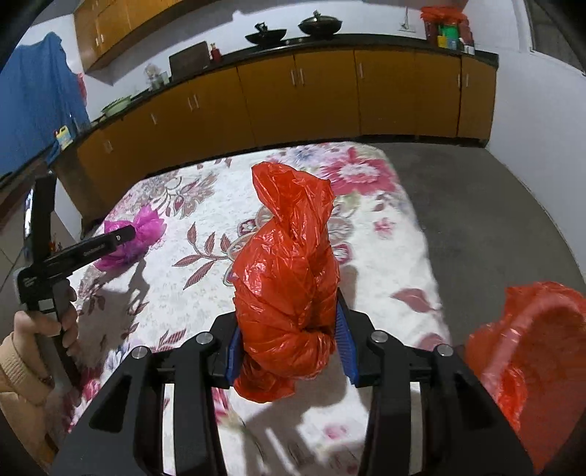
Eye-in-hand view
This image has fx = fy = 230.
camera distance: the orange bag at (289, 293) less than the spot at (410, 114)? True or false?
true
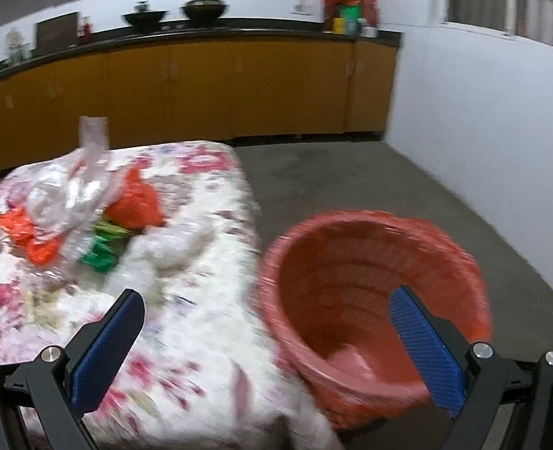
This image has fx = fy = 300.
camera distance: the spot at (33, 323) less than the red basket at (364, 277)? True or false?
true
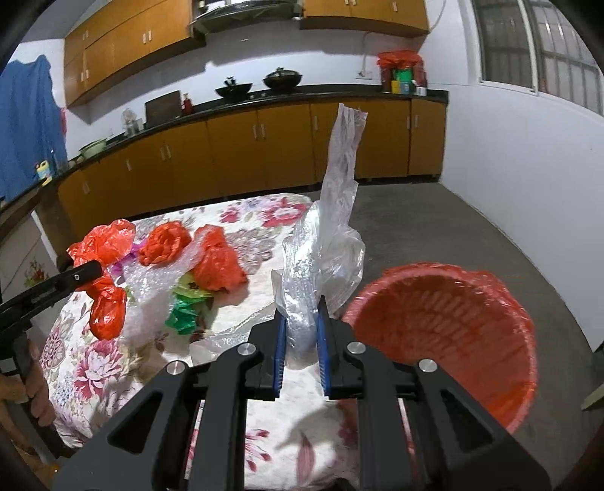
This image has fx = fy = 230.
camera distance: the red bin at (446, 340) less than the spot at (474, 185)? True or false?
true
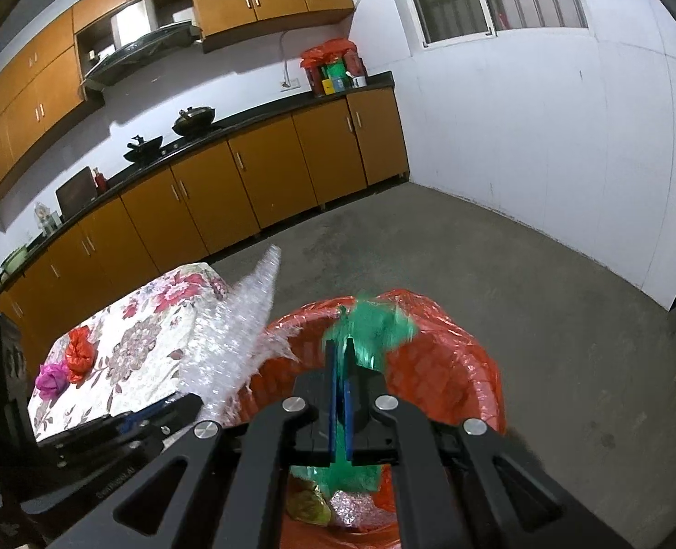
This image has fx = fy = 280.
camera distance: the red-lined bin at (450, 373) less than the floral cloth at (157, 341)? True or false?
true
